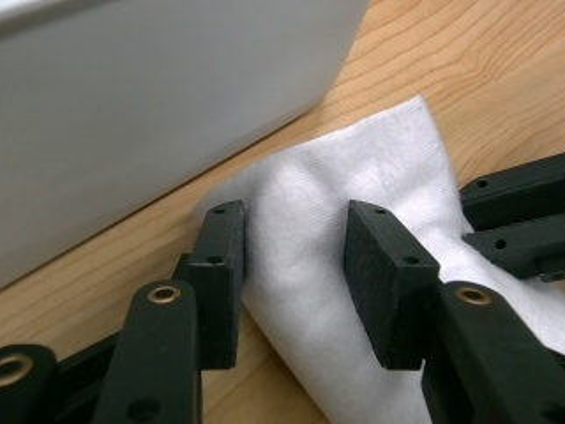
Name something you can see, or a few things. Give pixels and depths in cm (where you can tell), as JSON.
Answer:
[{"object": "cloth", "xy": [380, 168], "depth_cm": 15.5}, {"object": "tray wall", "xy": [62, 133]}]

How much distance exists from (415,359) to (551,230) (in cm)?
12.9

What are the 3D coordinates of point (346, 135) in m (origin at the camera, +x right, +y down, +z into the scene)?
(0.023, -0.028, 0.143)

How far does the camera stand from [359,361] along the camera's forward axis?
12.7 centimetres

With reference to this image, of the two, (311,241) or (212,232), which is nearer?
(212,232)

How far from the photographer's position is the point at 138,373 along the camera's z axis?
0.177 ft

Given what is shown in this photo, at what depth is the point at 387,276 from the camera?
0.273 ft

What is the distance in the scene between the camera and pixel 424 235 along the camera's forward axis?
6.49 inches

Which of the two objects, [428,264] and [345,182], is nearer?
[428,264]

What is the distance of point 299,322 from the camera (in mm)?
123

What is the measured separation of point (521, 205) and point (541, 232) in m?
0.03

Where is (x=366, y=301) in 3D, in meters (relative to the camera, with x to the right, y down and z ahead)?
(0.021, 0.022, 0.097)

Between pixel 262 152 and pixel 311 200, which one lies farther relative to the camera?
pixel 262 152

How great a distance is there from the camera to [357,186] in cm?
14.6

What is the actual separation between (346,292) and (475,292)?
61mm

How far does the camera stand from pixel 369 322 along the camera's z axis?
0.09 metres

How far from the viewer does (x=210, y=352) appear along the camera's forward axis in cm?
8.3

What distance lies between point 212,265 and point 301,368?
2.99 inches
